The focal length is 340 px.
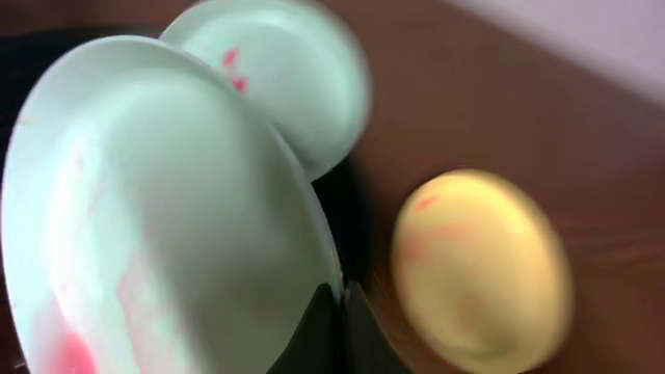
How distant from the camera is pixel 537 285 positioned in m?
0.331

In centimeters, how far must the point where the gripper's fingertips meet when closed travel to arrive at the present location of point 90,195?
14.4

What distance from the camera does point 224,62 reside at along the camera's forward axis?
320 mm

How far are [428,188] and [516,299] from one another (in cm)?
13.5

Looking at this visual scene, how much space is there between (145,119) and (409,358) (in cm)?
26.0

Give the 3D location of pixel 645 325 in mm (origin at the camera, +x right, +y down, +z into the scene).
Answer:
(336, 149, 356)

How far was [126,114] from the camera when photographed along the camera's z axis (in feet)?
0.512

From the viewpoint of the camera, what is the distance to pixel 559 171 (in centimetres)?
40.7

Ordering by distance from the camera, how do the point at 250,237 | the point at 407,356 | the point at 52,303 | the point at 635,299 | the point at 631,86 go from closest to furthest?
the point at 250,237 → the point at 52,303 → the point at 407,356 → the point at 635,299 → the point at 631,86

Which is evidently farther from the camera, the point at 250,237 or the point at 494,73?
the point at 494,73

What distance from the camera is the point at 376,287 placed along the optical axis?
0.952ft

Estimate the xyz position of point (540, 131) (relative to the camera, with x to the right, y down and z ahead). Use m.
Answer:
(0.268, -0.069, 0.424)

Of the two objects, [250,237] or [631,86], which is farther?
[631,86]

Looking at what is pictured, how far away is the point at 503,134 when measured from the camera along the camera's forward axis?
1.321 feet

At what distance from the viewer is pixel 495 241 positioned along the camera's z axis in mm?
338

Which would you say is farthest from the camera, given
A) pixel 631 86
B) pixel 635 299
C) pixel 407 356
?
pixel 631 86

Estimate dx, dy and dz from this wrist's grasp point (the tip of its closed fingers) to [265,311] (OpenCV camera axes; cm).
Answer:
(-2.4, 1.3, 3.2)

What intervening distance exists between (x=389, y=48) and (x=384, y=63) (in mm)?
26

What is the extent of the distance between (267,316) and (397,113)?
29.0cm

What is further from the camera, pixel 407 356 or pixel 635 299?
pixel 635 299

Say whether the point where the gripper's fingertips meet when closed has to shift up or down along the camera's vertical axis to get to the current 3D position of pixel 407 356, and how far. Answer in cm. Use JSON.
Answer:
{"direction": "down", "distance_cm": 10.6}

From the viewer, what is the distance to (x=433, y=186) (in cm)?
34.5

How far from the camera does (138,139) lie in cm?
15.6

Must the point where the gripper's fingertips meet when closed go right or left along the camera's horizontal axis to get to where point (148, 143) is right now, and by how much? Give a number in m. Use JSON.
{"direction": "left", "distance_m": 0.083}

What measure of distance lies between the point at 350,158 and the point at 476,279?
167 millimetres

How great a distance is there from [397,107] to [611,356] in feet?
1.077

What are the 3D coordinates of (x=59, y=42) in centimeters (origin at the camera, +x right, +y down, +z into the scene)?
(-23.3, -12.4, 28.9)
